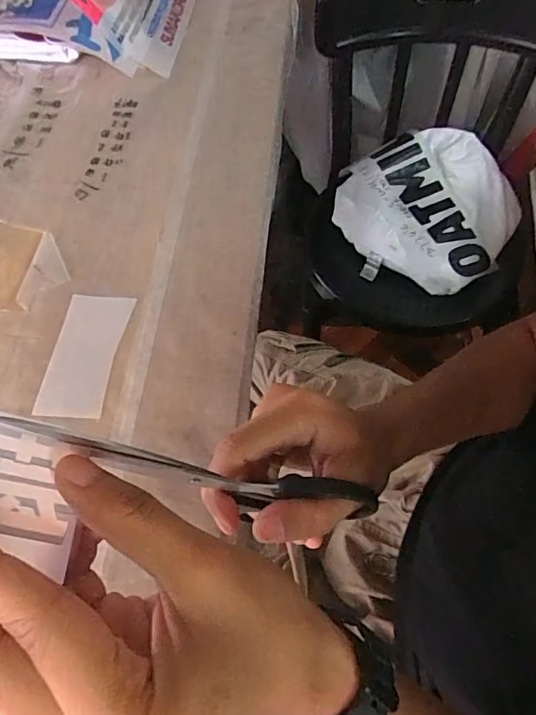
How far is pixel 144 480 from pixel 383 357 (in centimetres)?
101.0

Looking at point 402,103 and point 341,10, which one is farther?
point 402,103

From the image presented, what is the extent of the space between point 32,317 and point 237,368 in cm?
17.7

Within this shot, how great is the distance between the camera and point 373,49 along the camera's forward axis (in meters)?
0.82

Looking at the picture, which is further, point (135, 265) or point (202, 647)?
point (135, 265)

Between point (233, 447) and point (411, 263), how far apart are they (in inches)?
26.47

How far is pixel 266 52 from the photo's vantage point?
56.0 centimetres

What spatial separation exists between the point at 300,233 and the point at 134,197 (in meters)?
0.71

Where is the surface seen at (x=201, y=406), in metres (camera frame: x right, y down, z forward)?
(-0.048, 0.036, 0.356)

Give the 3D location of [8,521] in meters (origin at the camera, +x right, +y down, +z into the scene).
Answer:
(-0.082, 0.052, 0.153)

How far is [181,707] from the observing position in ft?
0.44

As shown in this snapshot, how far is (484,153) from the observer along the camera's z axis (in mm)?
894

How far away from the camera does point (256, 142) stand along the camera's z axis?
496 millimetres

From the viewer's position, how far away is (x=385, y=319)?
84.0 centimetres

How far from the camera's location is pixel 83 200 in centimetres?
46.4

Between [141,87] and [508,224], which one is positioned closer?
[141,87]

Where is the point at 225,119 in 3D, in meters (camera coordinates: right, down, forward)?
(-0.044, -0.245, 0.505)

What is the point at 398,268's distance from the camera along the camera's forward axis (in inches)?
32.50

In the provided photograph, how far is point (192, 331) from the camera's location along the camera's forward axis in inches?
15.12

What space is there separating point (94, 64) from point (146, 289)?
1.064ft

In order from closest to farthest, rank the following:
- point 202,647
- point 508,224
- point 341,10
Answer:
1. point 202,647
2. point 341,10
3. point 508,224

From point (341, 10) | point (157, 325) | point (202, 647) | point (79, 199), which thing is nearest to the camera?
point (202, 647)

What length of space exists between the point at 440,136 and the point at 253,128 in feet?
1.72
